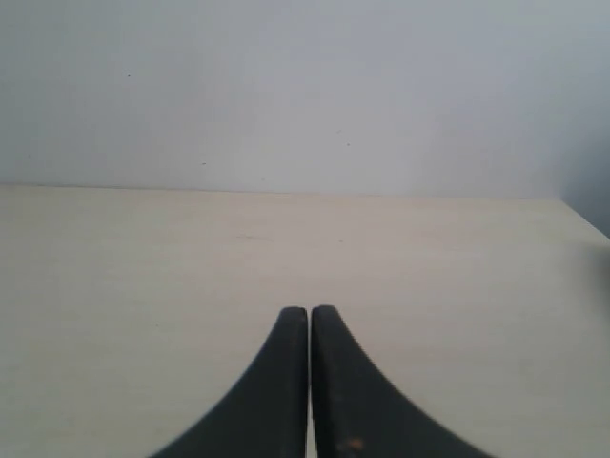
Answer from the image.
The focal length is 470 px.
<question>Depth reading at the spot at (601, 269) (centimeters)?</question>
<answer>55.4 centimetres</answer>
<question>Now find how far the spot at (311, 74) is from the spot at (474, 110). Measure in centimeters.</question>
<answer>23.1 centimetres</answer>
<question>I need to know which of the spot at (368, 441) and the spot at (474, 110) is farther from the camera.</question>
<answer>the spot at (474, 110)</answer>
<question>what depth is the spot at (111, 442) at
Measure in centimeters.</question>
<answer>32.4 centimetres</answer>
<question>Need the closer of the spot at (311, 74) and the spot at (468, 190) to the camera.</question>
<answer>the spot at (311, 74)</answer>
